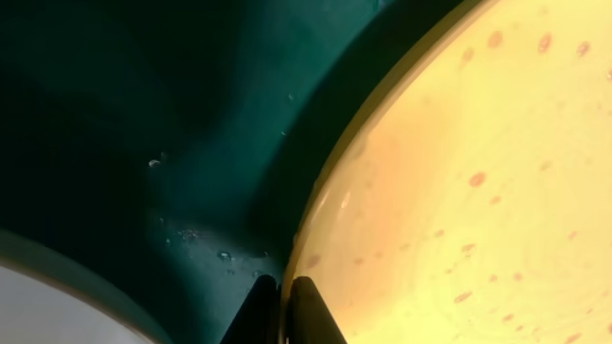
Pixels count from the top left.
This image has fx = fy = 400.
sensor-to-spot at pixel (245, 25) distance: 7.5 cm
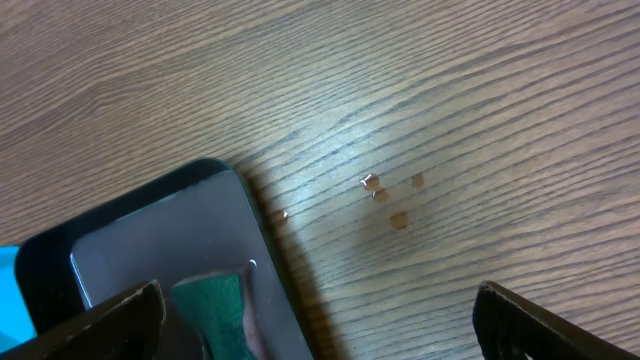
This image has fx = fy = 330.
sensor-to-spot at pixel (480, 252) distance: 22.9 cm
